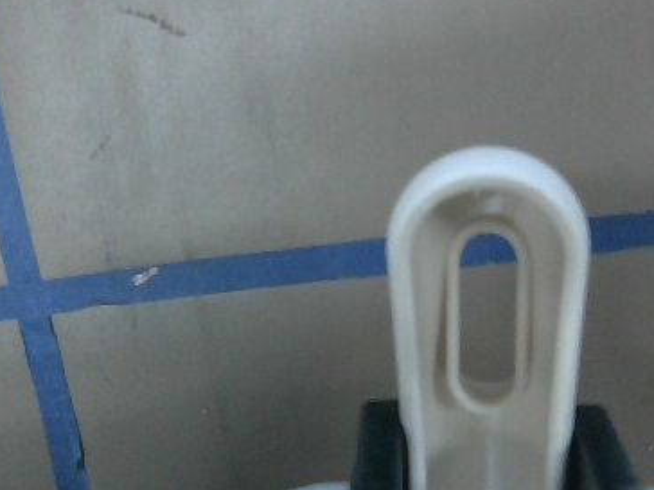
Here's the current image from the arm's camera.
Query: camera to the spot at pixel (x=101, y=33) distance pls
Result: 23 centimetres
Query: Could you work out the distance between the spot at pixel (x=638, y=52) and the spot at pixel (x=189, y=350)?
Result: 14 centimetres
Query: Give the depth of the spot at pixel (x=410, y=131) relative to the camera.
Result: 21 centimetres
Query: How far away from the viewer does the spot at pixel (x=189, y=350) sit?
Result: 23 centimetres
Query: The spot at pixel (x=2, y=453) vs the spot at pixel (x=417, y=429), which is nearer the lens?
Result: The spot at pixel (x=417, y=429)
Query: Is the spot at pixel (x=638, y=52) further back in the scene than the spot at pixel (x=79, y=363)?
Result: No
Query: What's the spatial distance between the spot at pixel (x=2, y=453) and the spot at pixel (x=79, y=363)?
Result: 4 centimetres
